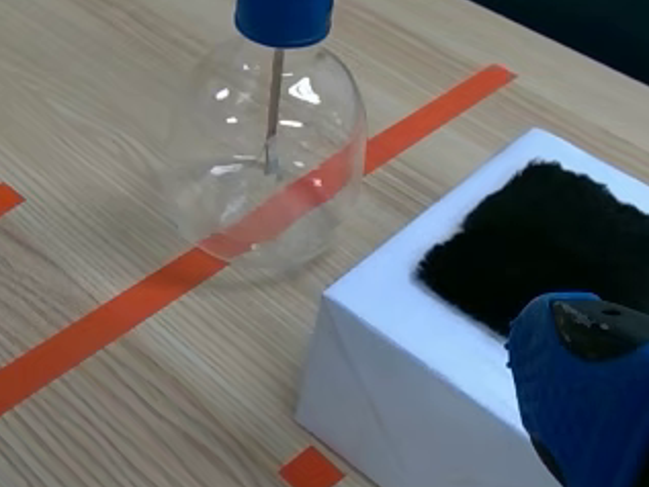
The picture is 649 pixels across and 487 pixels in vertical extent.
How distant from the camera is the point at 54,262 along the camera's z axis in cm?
37.7

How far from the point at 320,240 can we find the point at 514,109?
0.649ft

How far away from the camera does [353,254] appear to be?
41.2 centimetres

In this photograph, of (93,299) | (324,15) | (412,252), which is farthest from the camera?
(93,299)

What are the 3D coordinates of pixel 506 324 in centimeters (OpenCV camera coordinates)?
(6.1, 2.8, 27.7)

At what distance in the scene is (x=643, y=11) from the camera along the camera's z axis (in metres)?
0.609

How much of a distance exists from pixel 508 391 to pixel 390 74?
31.9cm

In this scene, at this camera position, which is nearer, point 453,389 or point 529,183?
point 453,389

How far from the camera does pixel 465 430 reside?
265 millimetres

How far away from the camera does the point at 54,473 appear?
298mm

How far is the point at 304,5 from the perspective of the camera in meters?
0.324

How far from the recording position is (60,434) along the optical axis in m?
0.311

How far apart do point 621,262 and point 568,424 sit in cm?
21.4

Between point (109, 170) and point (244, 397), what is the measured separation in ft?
0.537

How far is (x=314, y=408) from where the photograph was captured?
0.317 m

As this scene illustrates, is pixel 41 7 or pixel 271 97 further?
pixel 41 7

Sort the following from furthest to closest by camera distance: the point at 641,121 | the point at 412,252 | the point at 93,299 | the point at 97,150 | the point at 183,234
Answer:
the point at 641,121 > the point at 97,150 > the point at 183,234 > the point at 93,299 > the point at 412,252

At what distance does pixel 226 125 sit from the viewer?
347 mm

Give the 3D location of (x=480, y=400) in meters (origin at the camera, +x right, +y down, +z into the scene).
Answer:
(0.049, 0.050, 0.256)

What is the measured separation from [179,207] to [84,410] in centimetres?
12.1

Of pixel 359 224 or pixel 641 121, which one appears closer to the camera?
pixel 359 224

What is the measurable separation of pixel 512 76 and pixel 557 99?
34 mm

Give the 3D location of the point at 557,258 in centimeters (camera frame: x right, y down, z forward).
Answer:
(8.5, 0.6, 30.1)
